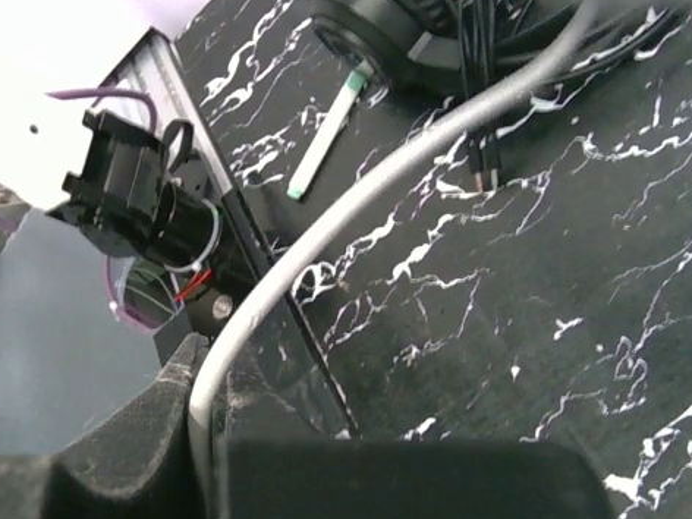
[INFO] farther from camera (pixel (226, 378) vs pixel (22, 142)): pixel (22, 142)
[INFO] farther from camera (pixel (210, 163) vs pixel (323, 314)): pixel (210, 163)
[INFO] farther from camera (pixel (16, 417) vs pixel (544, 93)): pixel (16, 417)
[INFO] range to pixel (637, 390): 326 mm
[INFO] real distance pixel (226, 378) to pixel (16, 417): 585 mm
